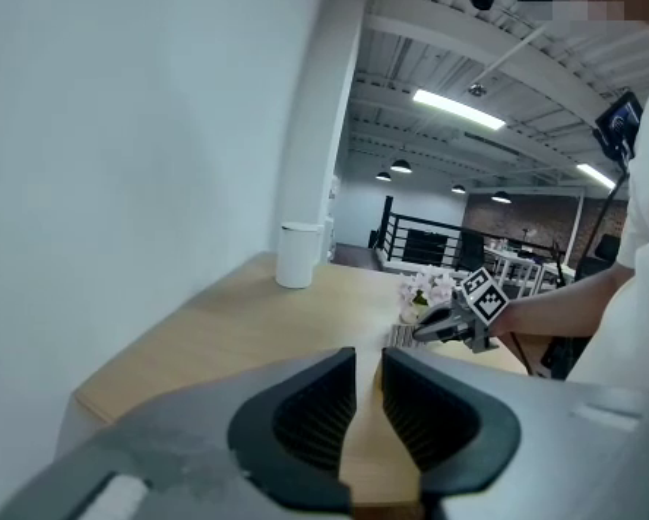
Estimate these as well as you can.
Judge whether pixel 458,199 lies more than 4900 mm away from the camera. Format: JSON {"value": false}
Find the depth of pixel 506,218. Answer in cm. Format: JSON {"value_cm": 356.4}
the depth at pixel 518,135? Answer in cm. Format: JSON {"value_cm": 248.9}
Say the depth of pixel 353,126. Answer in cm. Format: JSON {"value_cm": 374.5}
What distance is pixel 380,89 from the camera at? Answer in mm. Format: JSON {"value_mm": 2685}
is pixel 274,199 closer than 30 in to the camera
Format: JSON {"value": false}
